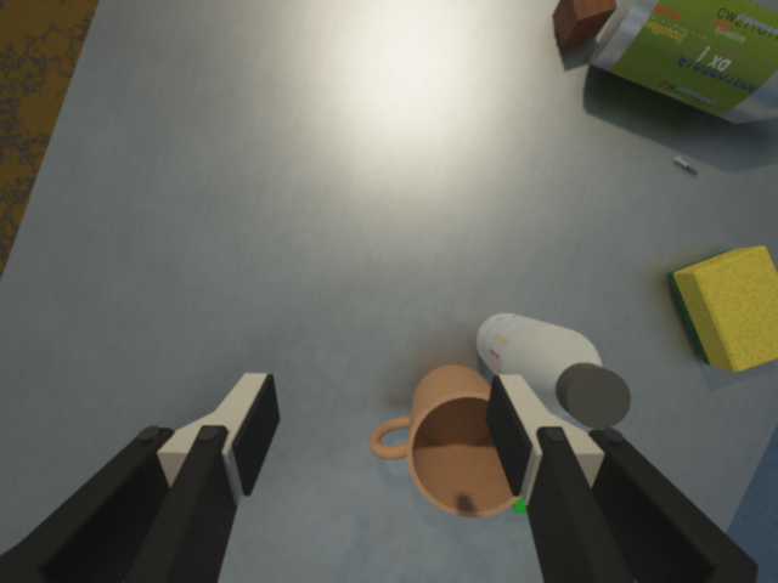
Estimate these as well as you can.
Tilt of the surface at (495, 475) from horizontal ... 88 deg
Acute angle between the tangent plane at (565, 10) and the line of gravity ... 0 deg
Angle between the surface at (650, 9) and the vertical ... 64 deg
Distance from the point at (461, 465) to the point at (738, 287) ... 28.1 centimeters
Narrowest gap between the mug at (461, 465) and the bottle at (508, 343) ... 0.8 centimeters
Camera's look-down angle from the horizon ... 85 deg
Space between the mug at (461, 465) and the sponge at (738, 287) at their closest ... 18.9 centimeters
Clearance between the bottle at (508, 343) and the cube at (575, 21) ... 26.1 centimeters
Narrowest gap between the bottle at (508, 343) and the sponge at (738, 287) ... 13.3 centimeters
